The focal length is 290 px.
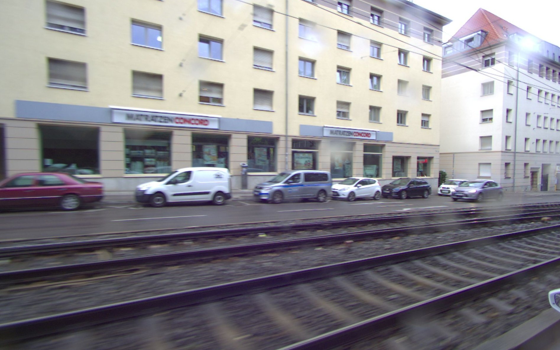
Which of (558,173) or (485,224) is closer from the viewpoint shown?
(485,224)

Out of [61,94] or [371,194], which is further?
[371,194]

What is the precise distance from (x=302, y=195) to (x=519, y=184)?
3358cm

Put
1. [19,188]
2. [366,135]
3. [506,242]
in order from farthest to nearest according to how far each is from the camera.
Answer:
[366,135], [19,188], [506,242]

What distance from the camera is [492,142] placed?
32.6 m

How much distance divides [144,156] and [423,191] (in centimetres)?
3596

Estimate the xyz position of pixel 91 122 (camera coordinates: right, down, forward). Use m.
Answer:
(-10.21, -2.71, 15.81)

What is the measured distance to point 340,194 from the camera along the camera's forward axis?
60.3 ft

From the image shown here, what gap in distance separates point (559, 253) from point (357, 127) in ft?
67.3

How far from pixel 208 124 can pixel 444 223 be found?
571 inches

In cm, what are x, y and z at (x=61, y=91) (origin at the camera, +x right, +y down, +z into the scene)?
(-1110, -408, 1488)

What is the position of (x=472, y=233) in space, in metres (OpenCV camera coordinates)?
(4.52, 1.33, 6.81)

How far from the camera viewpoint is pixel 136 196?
1246 cm

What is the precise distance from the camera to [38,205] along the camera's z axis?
1073cm

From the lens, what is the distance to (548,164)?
39.4 meters

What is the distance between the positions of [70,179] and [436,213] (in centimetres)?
1393

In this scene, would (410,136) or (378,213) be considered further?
(410,136)

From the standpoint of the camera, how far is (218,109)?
19064 millimetres

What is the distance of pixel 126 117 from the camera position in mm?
16308

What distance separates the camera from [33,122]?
47.1 ft

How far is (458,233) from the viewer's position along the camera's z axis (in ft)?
24.2

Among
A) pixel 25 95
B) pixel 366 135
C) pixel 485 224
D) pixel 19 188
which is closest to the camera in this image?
pixel 485 224

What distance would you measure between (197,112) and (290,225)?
1267 cm
